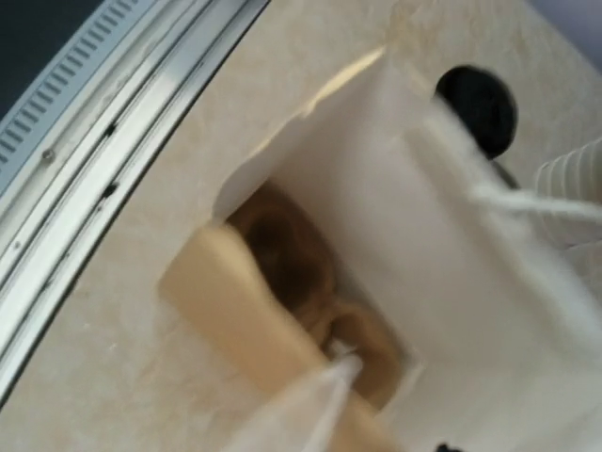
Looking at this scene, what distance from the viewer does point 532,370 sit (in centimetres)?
28.1

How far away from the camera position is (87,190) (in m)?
0.389

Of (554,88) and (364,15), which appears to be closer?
(364,15)

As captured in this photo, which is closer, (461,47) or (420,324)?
(420,324)

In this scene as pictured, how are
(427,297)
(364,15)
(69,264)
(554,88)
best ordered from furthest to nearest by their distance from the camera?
(554,88), (364,15), (69,264), (427,297)

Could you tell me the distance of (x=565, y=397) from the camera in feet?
0.801

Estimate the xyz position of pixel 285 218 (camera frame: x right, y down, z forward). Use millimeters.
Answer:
(-9, -6, 375)

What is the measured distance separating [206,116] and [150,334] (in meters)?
0.203

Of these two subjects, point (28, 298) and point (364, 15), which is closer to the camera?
point (28, 298)

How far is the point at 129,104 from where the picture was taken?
41.4cm

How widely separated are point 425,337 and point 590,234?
0.573 ft

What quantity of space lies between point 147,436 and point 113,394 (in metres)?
0.045

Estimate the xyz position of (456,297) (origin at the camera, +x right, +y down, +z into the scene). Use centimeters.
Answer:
(10.6, 4.7, 30.6)

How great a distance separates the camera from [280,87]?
471mm

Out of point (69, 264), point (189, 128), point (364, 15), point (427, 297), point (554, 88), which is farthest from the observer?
point (554, 88)

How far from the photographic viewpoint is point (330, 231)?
0.372 metres

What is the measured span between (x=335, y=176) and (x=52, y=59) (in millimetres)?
286

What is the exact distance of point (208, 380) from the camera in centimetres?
39.6

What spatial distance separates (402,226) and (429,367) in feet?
0.534

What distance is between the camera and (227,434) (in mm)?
393

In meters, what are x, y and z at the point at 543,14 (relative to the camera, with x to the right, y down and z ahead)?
(0.381, -0.327, 0.657)

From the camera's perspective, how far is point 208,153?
0.433 m

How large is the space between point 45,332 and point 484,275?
13.01 inches
